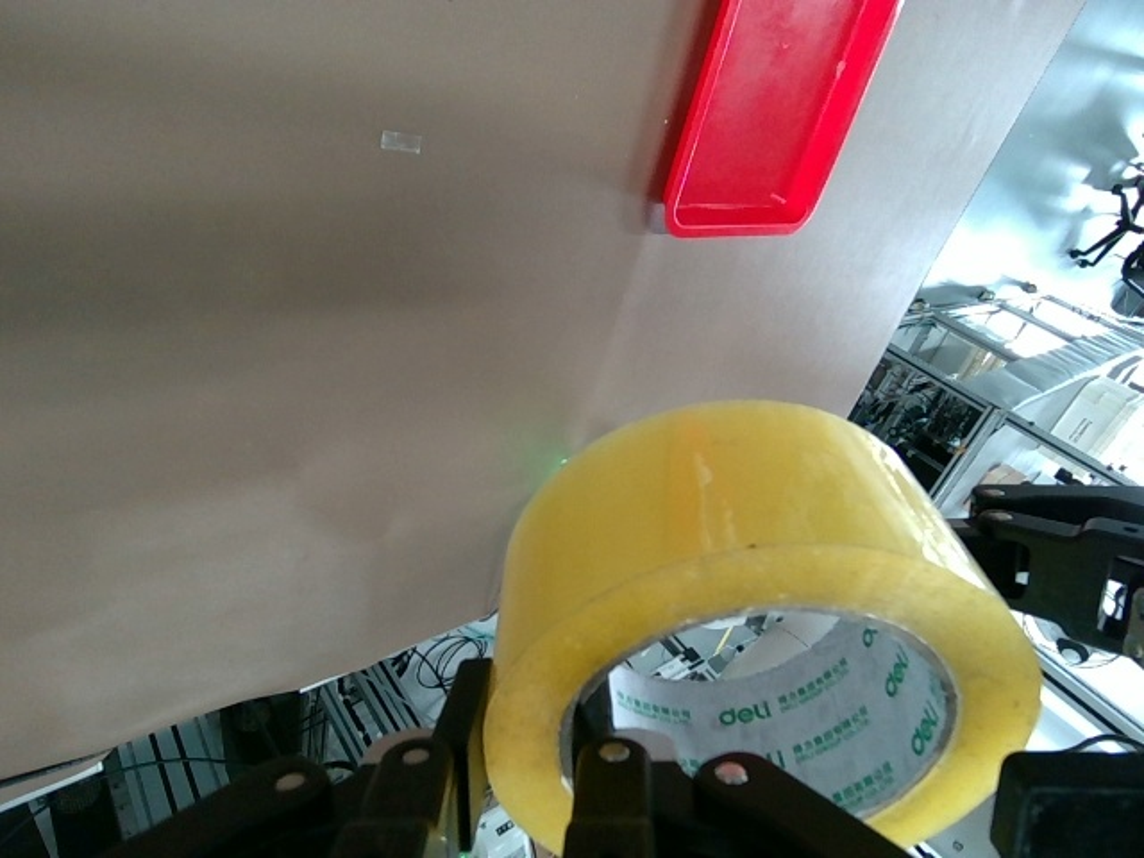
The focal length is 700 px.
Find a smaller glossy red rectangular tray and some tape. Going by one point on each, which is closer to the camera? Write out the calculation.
Smaller glossy red rectangular tray: pixel (789, 67), depth ~ 71.8 cm
Tape: pixel (705, 513), depth ~ 11.6 cm
Comparison: 11.6 < 71.8
Answer: tape
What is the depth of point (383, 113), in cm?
48.9
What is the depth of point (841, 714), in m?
0.170
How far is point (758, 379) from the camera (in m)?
1.092
